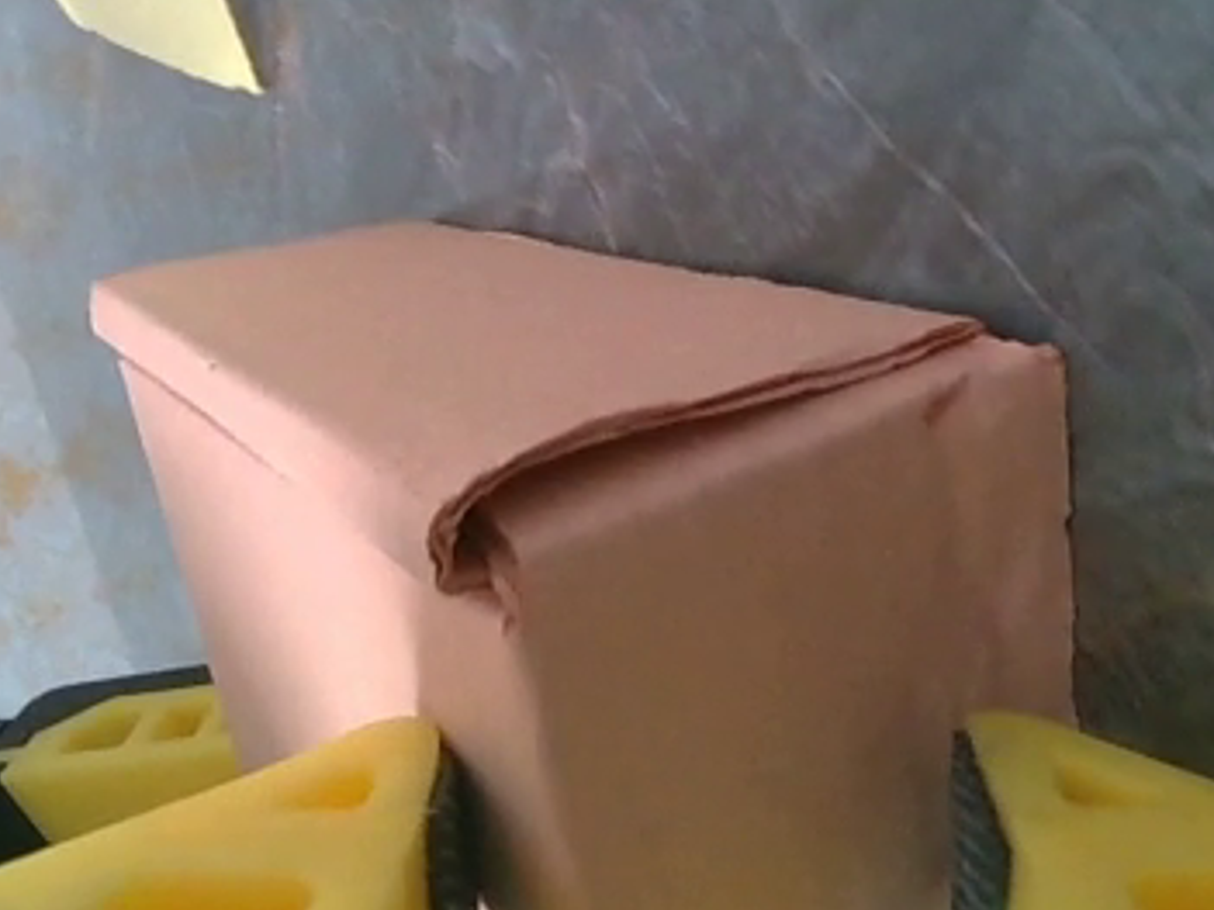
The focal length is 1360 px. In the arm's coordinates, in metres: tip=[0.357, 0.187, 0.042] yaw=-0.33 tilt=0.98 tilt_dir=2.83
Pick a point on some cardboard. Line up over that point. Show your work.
Cardboard: pixel (693, 544)
Where the gripper would land: (725, 784)
Offset right in the picture ~ 0.003 m
Offset up in the picture ~ 0.025 m
Picture right, in the arm's axes = (cos(yaw), sin(yaw)) = (cos(-0.33), sin(-0.33)) = (0.946, -0.324)
Picture up, in the arm's axes = (-sin(yaw), cos(yaw)) = (0.324, 0.946)
Move = offset right * picture right + offset up * picture up = 0.003 * (0.946, -0.324) + 0.025 * (0.324, 0.946) = (0.011, 0.023) m
Target = tip + move = (0.357, 0.187) + (0.011, 0.023) = (0.368, 0.210) m
Length of the move = sqrt(0.011**2 + 0.023**2) = 0.025 m
Already lined up (within 0.02 m)? 0.025 >= 0.02, so no
